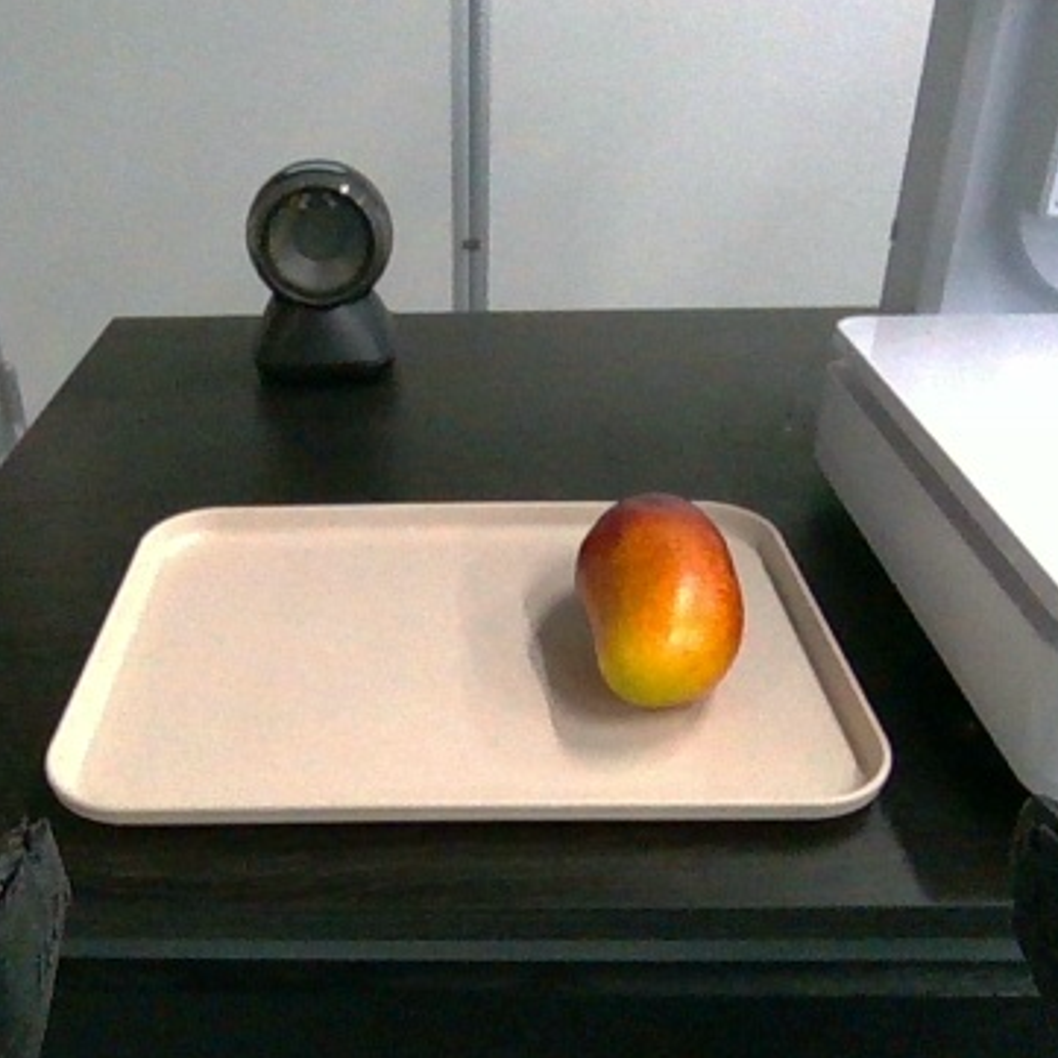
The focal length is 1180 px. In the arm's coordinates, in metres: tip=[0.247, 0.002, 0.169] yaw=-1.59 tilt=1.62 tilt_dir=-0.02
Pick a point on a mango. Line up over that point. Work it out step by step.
Mango: pixel (657, 599)
Where the gripper would land: below the image
Offset right in the image ≈ 0.076 m
Offset up in the image ≈ 0.303 m
Image right, in the arm's axes = (cos(yaw), sin(yaw)) = (cos(-1.59), sin(-1.59)) = (-0.019, -1.000)
Image up, in the arm's axes = (-sin(yaw), cos(yaw)) = (1.000, -0.019)
Move = offset right * image right + offset up * image up = 0.076 * (-0.019, -1.000) + 0.303 * (1.000, -0.019) = (0.302, -0.082) m
Goal = tip + move = (0.247, 0.002) + (0.302, -0.082) = (0.549, -0.080) m
Length of the move = sqrt(0.302^2 + (-0.082)^2) = 0.313 m
Lined up to begin with (within 0.02 m)? 0.313 >= 0.02, so no
